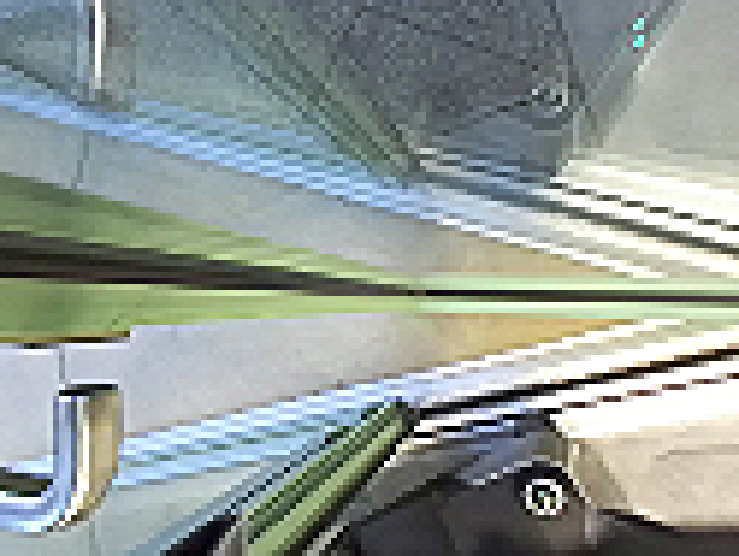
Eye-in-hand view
- Measured from the camera, is the spot at pixel (209, 150) farther than the spot at pixel (676, 346)? (Y/N)
= Y
- From where the camera sits, does the spot at pixel (440, 482) lie nearer than the spot at pixel (310, 422)? (Y/N)
= Y
- i need the depth for the spot at pixel (310, 375)
Report lengths in cm. Leave out the unit.
= 125.6
- What's the depth to the spot at pixel (629, 97) in cm? Leave out the unit.
= 99.7
- Is the spot at pixel (487, 233) in excess of 200 cm from the lens? (Y/N)
= N
- If I drew a straight line from the spot at pixel (310, 375) to the spot at pixel (440, 482), how long would it be in cm? Leave out the unit.
= 46.8
